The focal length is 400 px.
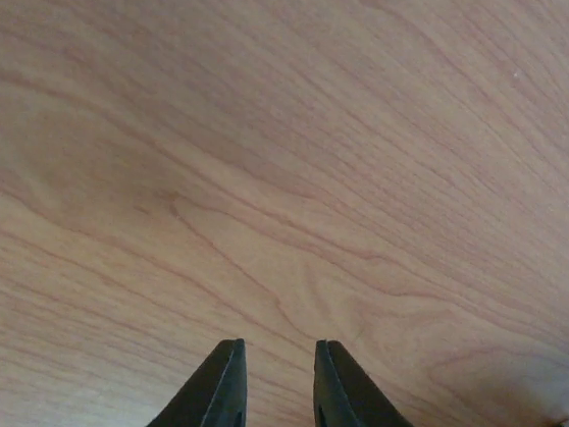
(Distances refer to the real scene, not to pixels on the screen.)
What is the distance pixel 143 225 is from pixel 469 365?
16.6cm

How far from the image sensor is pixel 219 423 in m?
0.065

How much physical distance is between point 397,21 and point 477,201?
8.5cm

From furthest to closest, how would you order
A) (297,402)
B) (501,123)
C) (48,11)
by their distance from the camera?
(501,123) → (297,402) → (48,11)

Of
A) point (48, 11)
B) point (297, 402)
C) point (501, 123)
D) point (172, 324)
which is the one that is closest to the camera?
point (48, 11)

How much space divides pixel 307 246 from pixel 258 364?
46 mm

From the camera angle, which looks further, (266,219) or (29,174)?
(266,219)

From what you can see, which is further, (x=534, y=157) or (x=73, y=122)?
(x=534, y=157)

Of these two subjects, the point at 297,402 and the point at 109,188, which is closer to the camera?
the point at 109,188

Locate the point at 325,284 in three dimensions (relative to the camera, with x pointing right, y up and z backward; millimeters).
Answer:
(15, -27, -149)

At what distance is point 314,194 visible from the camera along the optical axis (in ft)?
0.465

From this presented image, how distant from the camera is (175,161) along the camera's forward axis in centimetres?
11.9

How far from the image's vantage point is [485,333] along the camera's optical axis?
0.636 feet

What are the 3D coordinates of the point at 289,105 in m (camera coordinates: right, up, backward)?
(0.001, 0.036, -0.133)

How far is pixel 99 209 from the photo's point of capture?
0.112m

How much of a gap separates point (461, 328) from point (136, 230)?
152 mm

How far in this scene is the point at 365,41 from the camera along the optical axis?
142mm

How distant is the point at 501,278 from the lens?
19.3 cm

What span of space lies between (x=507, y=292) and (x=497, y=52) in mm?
113

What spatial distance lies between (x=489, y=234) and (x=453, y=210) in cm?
2.8

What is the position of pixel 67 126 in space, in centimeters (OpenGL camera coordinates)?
(-5.8, 2.3, -10.6)

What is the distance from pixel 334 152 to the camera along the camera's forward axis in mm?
143

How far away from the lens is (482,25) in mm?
166
